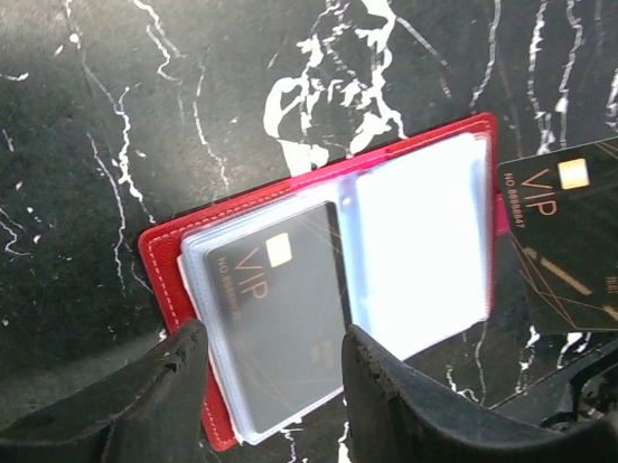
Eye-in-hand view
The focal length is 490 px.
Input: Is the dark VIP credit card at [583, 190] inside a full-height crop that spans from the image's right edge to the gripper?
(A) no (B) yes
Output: B
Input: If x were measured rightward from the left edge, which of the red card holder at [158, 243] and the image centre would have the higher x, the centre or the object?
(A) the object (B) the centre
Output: B
